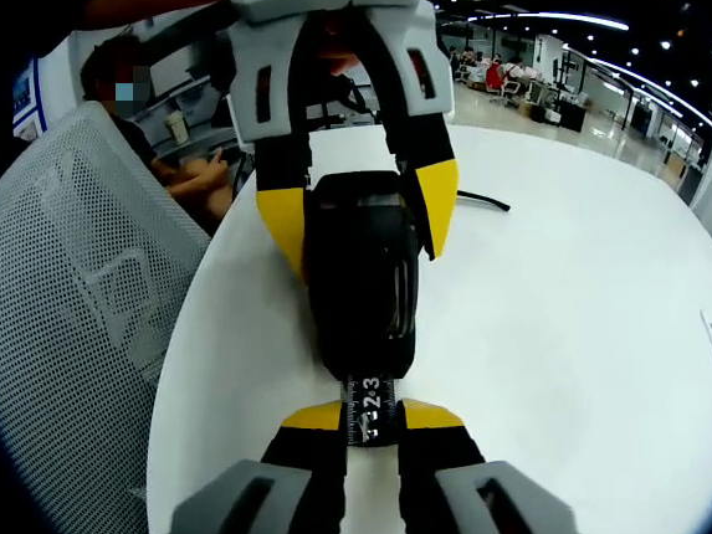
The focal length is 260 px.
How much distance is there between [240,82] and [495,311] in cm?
19.2

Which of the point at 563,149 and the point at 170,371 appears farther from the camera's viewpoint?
the point at 563,149

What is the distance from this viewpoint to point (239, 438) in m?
0.112

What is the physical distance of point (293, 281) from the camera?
0.186 m

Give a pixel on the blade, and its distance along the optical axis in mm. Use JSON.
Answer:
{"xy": [373, 405], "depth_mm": 106}

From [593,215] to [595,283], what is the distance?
0.433 ft

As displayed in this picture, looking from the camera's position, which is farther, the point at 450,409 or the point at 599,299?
the point at 599,299

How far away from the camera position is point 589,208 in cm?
22.9

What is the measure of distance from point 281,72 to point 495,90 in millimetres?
5173

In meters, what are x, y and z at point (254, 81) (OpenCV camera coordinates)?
(-0.045, -0.080, 0.086)

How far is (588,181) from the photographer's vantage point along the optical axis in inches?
10.90

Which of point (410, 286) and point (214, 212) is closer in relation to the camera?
point (410, 286)

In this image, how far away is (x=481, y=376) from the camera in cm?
12.5

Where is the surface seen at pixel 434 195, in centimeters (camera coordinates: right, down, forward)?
(3.6, -3.4, 11.5)

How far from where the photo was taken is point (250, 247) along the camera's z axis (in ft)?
0.711

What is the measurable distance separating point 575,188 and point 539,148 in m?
0.140

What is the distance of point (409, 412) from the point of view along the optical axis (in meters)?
0.089

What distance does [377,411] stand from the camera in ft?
0.341
